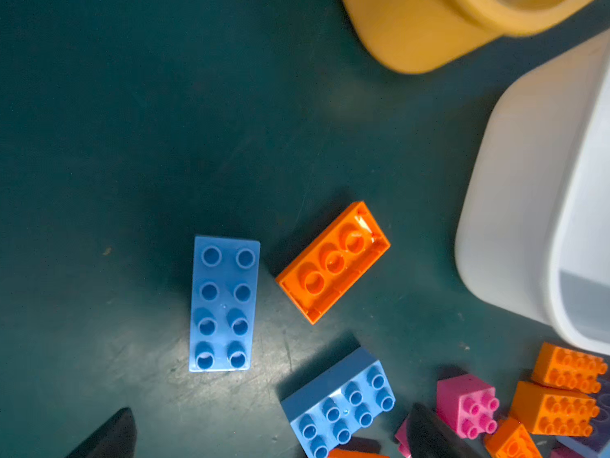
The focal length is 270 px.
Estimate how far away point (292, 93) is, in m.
0.15
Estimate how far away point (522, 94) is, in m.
0.15
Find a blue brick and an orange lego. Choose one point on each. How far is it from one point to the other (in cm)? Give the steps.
Blue brick: at (224, 258), depth ≈ 12.9 cm
Orange lego: at (350, 246), depth ≈ 15.9 cm
Offset in the image plane ≈ 6.8 cm
Depth offset = 15.9 − 12.9 = 3.0 cm
Distance = √(offset in the image plane² + depth offset²) = √(6.8² + 3.0²) = 7.4 cm
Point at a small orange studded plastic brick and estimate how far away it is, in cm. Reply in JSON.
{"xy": [570, 370], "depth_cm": 22.2}
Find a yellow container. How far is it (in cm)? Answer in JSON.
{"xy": [418, 28], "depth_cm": 11.8}
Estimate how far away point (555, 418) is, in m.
0.21
